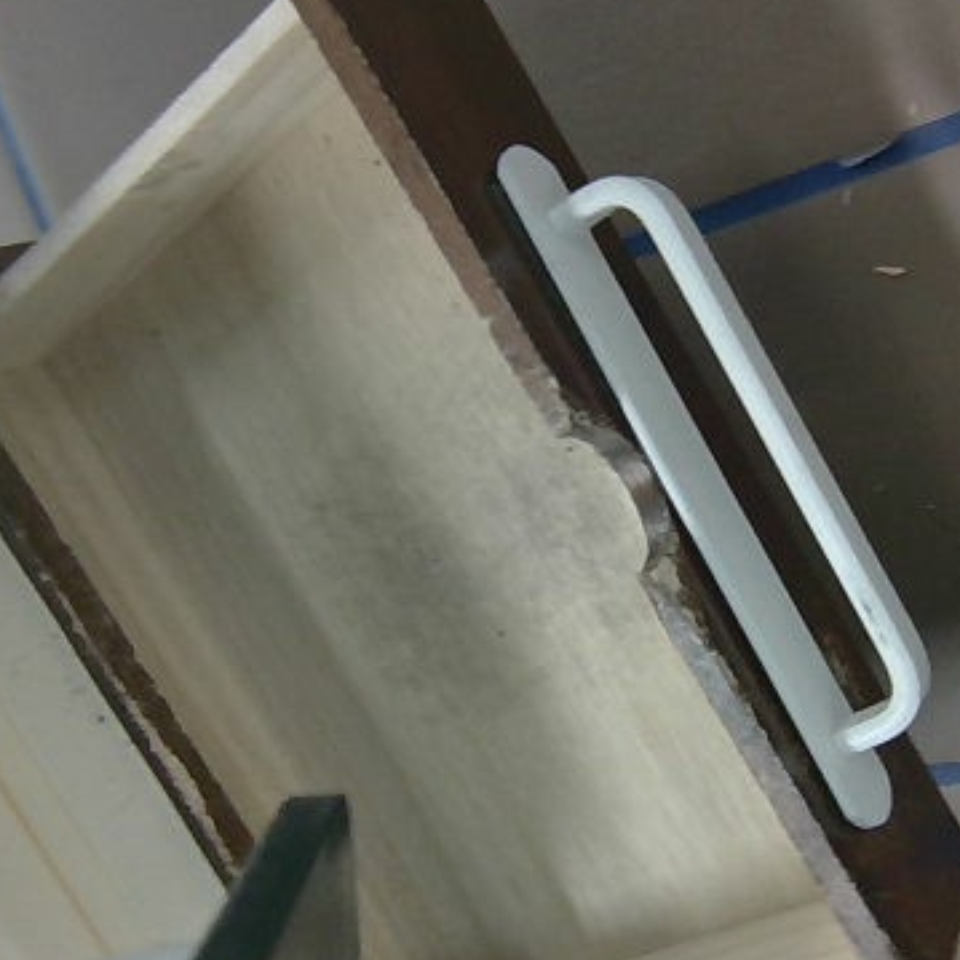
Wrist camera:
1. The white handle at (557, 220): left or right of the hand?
Left.
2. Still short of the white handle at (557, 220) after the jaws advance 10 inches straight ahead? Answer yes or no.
No.
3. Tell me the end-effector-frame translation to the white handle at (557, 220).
1.4 inches to the left, 3.1 inches up, 7.3 inches forward.
